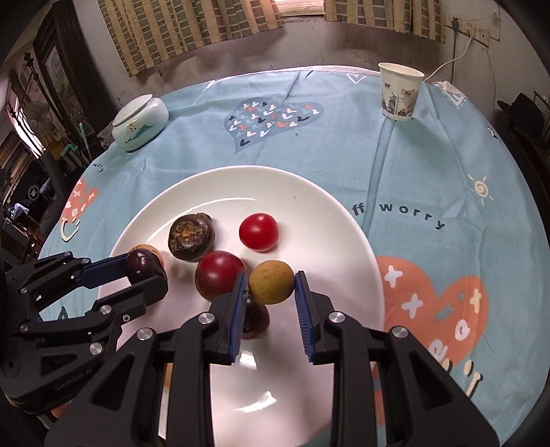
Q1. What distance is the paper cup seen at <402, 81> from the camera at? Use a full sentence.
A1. The range from the camera to the paper cup seen at <402, 81> is 19.7 centimetres.

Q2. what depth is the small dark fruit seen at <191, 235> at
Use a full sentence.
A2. The estimated depth of the small dark fruit seen at <191, 235> from the camera is 17.3 centimetres.

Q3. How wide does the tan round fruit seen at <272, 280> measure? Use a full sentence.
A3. The tan round fruit seen at <272, 280> is approximately 2.5 centimetres in width.

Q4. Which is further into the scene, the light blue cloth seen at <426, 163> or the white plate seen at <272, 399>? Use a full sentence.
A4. For the light blue cloth seen at <426, 163> versus the white plate seen at <272, 399>, the deeper object is the light blue cloth.

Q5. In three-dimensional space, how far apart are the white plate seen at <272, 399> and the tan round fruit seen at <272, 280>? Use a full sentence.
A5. The real-world distance between the white plate seen at <272, 399> and the tan round fruit seen at <272, 280> is approximately 9.7 centimetres.

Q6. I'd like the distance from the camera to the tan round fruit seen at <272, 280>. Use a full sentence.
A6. Looking through the camera, the tan round fruit seen at <272, 280> is about 11.0 centimetres away.

